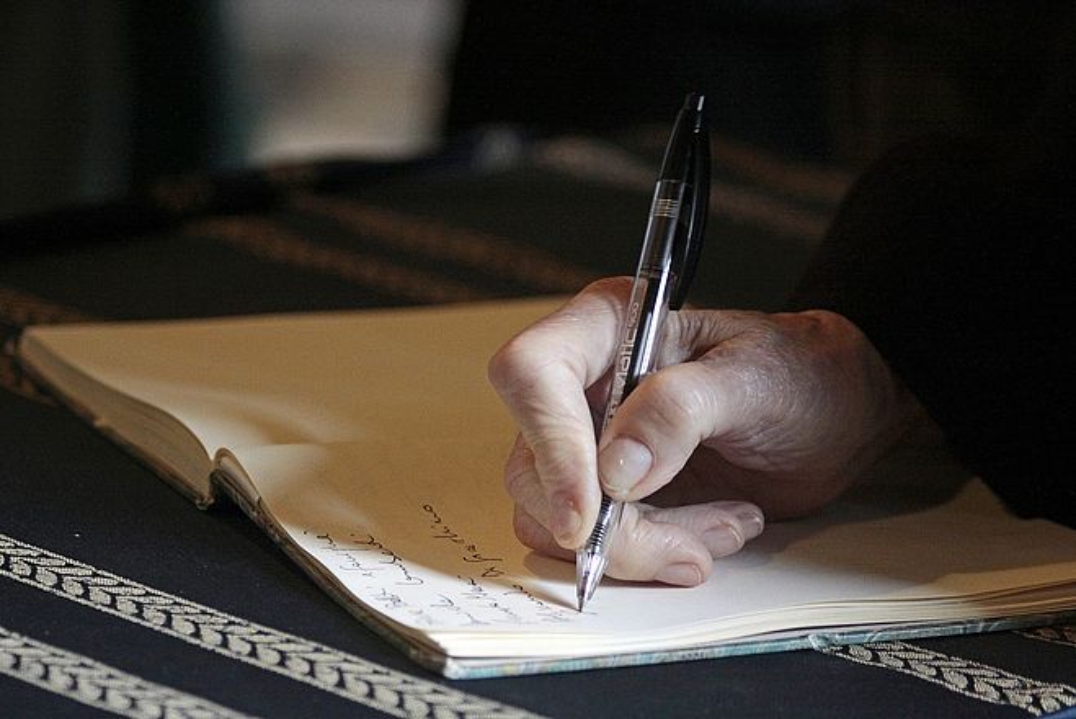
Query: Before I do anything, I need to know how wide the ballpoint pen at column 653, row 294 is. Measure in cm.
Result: 1.3cm
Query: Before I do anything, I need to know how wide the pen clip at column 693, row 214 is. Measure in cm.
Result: 0.5cm
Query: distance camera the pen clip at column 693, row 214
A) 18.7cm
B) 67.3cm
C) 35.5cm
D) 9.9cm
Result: B
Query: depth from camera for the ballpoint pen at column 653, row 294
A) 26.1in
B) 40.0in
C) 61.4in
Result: A
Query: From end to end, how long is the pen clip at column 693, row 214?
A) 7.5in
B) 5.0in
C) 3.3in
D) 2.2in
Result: D
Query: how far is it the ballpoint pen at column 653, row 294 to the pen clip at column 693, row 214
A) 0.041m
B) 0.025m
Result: B
